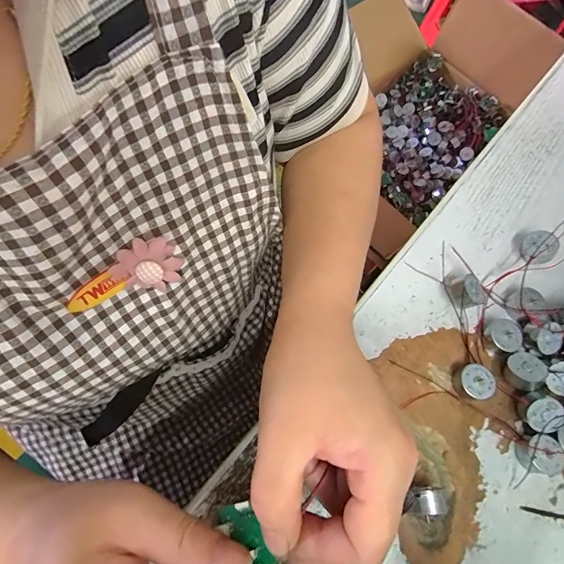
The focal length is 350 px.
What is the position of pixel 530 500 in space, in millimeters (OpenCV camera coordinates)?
(159, 140, 227)

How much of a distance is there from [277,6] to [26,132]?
5.35 inches

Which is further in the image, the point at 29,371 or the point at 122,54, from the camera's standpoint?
the point at 29,371

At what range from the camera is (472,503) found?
226 millimetres

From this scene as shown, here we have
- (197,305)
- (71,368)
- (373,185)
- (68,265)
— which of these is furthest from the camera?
(373,185)

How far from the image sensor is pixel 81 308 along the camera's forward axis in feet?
0.634

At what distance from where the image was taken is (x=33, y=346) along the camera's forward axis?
0.603 ft

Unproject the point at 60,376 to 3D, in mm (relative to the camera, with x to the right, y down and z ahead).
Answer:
(-123, 53, 197)

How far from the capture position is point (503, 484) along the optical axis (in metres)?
0.230

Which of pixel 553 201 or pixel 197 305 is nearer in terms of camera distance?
pixel 197 305

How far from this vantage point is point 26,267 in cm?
15.9

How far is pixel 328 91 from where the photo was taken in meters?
0.241

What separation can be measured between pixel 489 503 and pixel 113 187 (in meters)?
0.289

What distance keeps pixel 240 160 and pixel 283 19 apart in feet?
0.254

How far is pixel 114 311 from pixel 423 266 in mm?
227

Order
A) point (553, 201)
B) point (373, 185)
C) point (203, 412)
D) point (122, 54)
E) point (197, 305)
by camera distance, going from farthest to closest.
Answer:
point (203, 412) → point (553, 201) → point (373, 185) → point (197, 305) → point (122, 54)

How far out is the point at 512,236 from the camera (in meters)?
0.298

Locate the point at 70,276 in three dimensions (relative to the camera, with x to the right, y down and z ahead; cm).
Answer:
(-10.7, -0.3, 17.9)

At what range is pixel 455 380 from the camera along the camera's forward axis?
0.253m

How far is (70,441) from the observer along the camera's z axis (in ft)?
1.262

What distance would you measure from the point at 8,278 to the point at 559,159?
17.15 inches

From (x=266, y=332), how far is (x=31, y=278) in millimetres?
264
